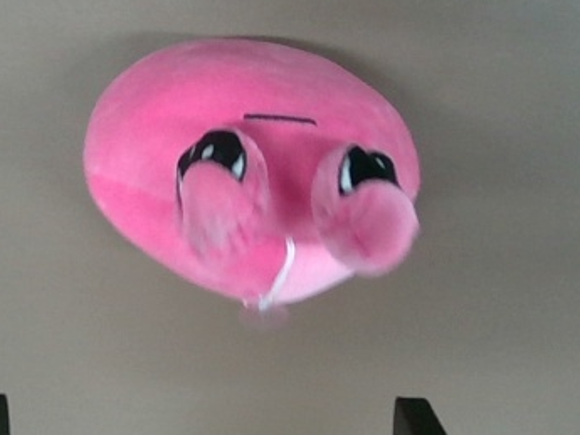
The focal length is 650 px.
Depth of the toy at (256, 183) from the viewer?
I'd estimate 27.4 cm.
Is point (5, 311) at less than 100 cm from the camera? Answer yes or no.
Yes
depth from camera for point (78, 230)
Maybe 45.8 cm.
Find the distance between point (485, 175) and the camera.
The camera is 46.9 cm from point (485, 175).
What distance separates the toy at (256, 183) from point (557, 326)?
35.3 cm
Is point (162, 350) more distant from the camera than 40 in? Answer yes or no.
No
